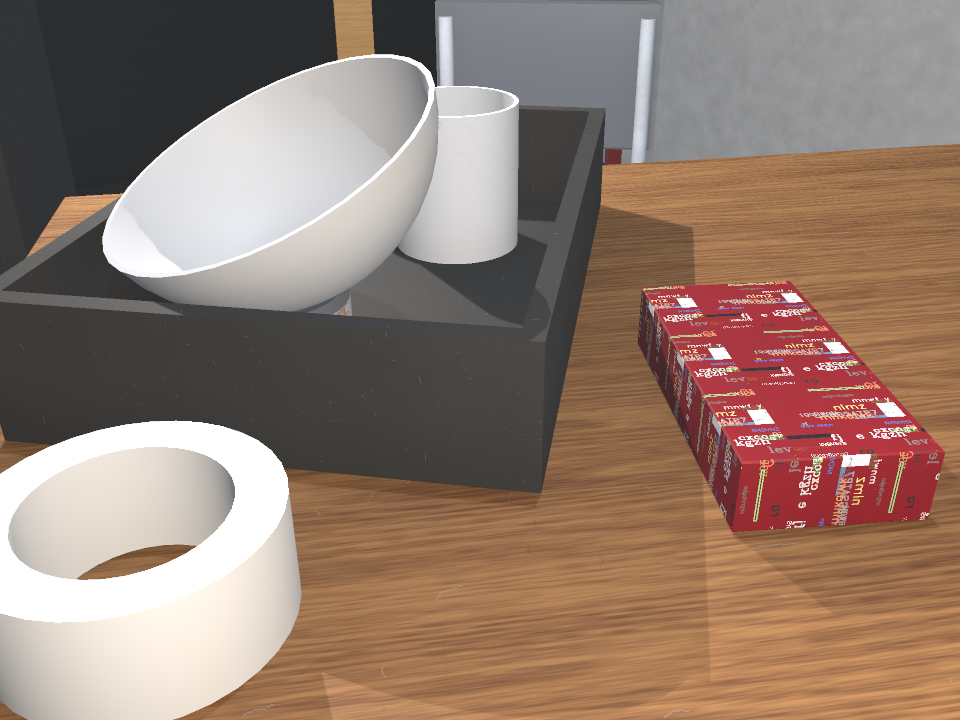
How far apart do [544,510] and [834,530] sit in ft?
0.39

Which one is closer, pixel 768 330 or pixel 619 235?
pixel 768 330

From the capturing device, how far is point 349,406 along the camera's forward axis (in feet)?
1.38

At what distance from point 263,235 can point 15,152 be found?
1.90m

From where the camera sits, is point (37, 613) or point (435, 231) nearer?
point (37, 613)

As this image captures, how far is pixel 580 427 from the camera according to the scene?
473 mm

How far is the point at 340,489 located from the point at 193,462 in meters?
0.08

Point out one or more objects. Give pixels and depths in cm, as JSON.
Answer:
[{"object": "mug", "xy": [470, 180], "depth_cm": 61.9}, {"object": "bowl", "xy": [283, 187], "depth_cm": 56.2}]

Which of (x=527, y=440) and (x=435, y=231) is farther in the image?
(x=435, y=231)

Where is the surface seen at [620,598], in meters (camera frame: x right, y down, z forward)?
(0.053, 0.090, 0.367)

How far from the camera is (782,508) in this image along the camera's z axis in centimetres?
39.6

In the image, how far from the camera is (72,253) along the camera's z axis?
49.1cm

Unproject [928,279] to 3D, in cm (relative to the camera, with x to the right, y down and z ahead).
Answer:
(28.9, -5.2, 62.4)

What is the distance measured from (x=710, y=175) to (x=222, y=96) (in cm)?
324.4

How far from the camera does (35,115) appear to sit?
2340 millimetres

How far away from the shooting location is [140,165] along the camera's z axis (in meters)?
3.62

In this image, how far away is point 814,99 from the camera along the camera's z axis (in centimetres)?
293.3

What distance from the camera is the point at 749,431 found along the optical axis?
40.3 cm
